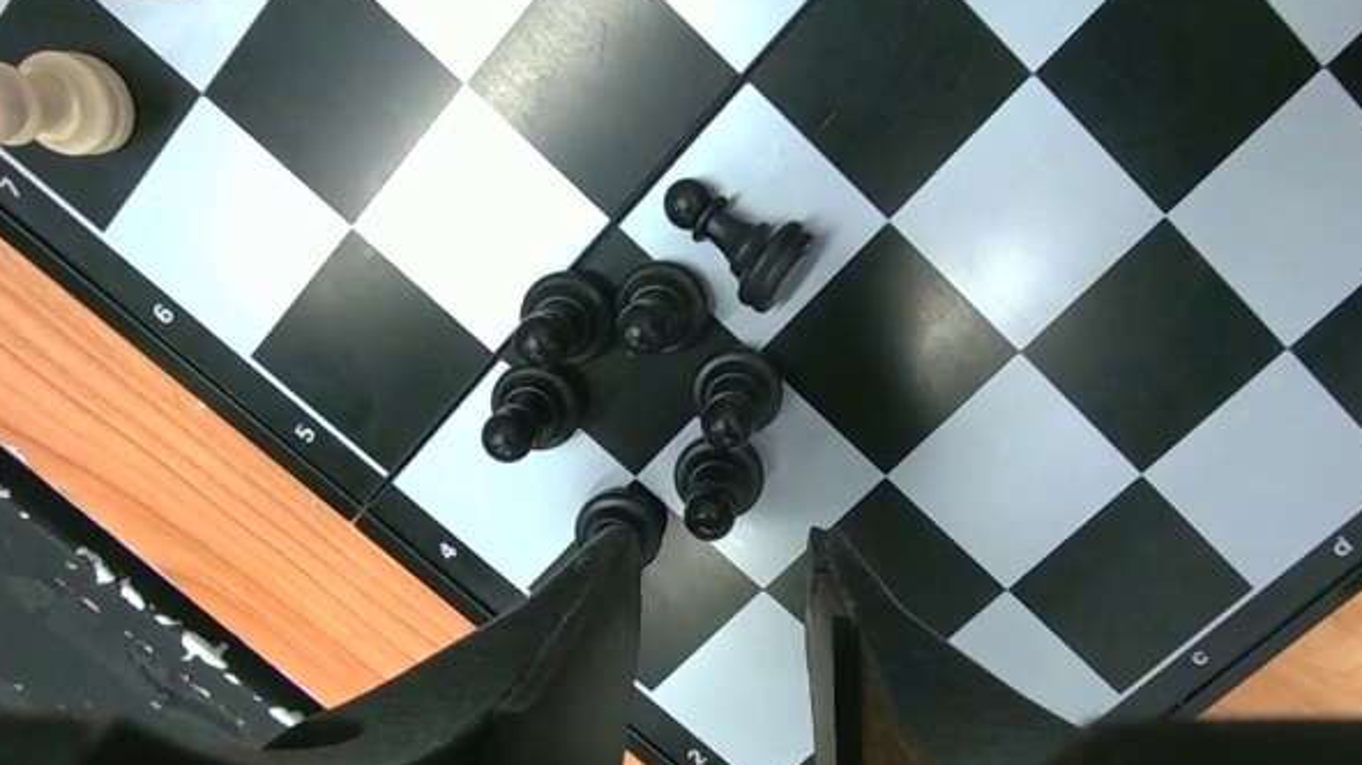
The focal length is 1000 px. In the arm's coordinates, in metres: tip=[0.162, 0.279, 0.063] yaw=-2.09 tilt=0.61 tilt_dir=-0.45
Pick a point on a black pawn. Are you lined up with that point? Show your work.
Black pawn: pixel (766, 250)
Where the gripper would land if it went straight down: (728, 517)
Error right in the image ≈ 0.006 m
Error up in the image ≈ 0.044 m
Image right, in the arm's axes = (cos(yaw), sin(yaw)) = (cos(-2.09), sin(-2.09)) = (-0.496, -0.868)
Image up, in the arm's axes = (-sin(yaw), cos(yaw)) = (0.868, -0.496)
Move = error right × image right + error up × image up = 0.006 × (-0.496, -0.868) + 0.044 × (0.868, -0.496) = (0.035, -0.027) m
Target = tip + move = (0.162, 0.279) + (0.035, -0.027) = (0.197, 0.252) m
Distance to move = √(0.035² + (-0.027)²) = 0.044 m
Lined up (within 0.02 m)? 0.044 ≥ 0.02, so no
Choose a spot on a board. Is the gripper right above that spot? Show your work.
Board: pixel (1247, 153)
Where the gripper would land if it went straight down: (728, 517)
Error right in the image ≈ 0.082 m
Error up in the image ≈ 0.058 m
Image right, in the arm's axes = (cos(yaw), sin(yaw)) = (cos(-2.09), sin(-2.09)) = (-0.496, -0.868)
Image up, in the arm's axes = (-sin(yaw), cos(yaw)) = (0.868, -0.496)
Move = error right × image right + error up × image up = 0.082 × (-0.496, -0.868) + 0.058 × (0.868, -0.496) = (0.010, -0.100) m
Target = tip + move = (0.162, 0.279) + (0.010, -0.100) = (0.172, 0.179) m
Distance to move = √(0.010² + (-0.100)²) = 0.100 m
Lined up (within 0.02 m)? 0.100 ≥ 0.02, so no
